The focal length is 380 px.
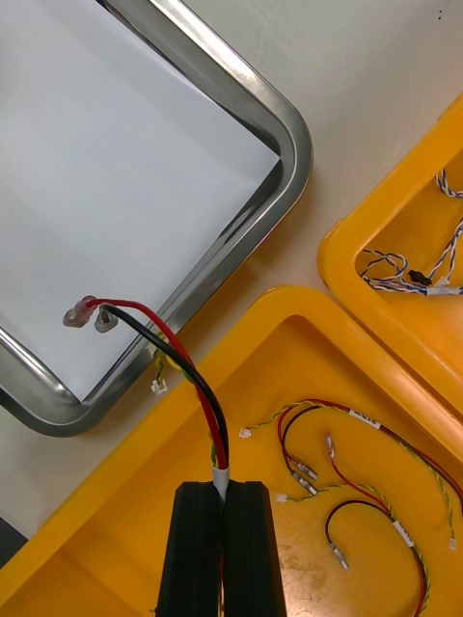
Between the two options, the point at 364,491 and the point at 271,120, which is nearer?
the point at 271,120

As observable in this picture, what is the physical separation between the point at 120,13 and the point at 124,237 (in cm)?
13.5

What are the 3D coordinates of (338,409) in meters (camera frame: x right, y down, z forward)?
(0.079, 0.069, 0.261)

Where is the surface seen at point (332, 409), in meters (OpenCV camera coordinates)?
(0.075, 0.070, 0.262)

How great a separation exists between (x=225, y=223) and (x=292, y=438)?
156 mm

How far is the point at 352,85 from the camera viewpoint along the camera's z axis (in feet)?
0.749

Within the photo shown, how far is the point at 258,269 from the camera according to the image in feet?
0.834

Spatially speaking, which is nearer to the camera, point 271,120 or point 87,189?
point 271,120

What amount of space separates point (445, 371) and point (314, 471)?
0.416 ft

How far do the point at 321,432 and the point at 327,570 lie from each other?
0.113 m

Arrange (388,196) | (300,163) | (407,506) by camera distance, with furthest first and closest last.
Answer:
(407,506), (300,163), (388,196)

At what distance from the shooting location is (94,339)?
26.7cm

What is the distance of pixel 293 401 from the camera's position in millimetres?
264

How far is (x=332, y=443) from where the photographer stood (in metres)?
0.264

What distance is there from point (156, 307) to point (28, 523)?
0.704ft

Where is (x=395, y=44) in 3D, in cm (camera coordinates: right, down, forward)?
(10.2, -15.6, 22.3)

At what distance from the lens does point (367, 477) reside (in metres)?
0.268

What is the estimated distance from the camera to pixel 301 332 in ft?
0.837

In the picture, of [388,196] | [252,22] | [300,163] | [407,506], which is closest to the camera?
[388,196]

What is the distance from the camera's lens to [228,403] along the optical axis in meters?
0.267

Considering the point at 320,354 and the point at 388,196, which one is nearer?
the point at 388,196

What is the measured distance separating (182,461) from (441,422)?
174 millimetres

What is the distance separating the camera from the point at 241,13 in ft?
0.743
